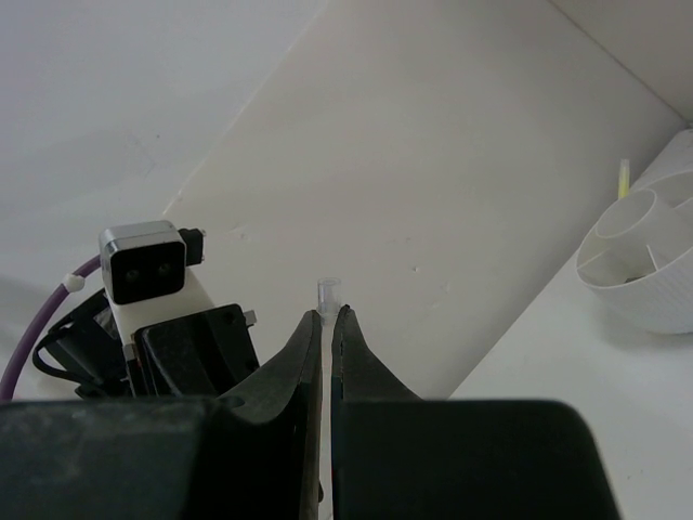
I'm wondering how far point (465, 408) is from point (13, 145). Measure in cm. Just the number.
88.3
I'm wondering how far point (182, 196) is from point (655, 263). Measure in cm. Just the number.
64.2
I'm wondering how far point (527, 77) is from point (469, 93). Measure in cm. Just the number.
9.7
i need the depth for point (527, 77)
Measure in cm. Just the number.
67.8
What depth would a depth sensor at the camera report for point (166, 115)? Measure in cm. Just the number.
68.8
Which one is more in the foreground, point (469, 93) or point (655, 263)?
point (655, 263)
